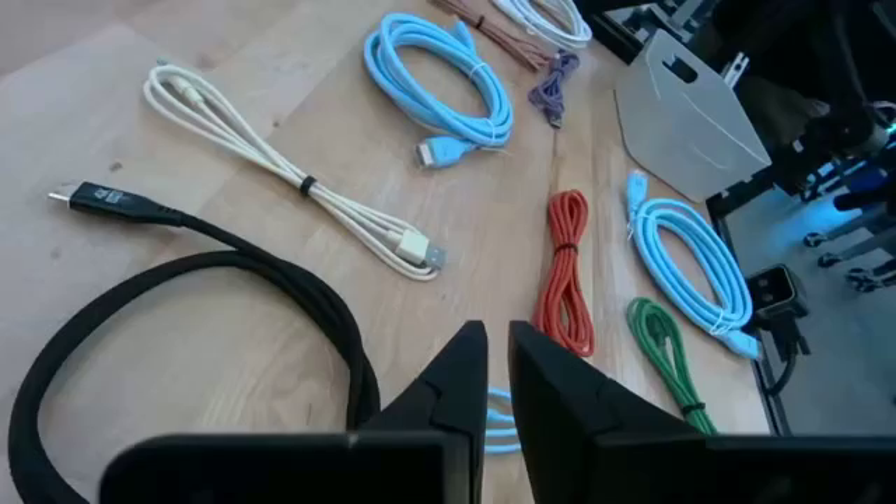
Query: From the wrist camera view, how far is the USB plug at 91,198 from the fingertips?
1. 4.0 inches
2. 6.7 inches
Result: 2.
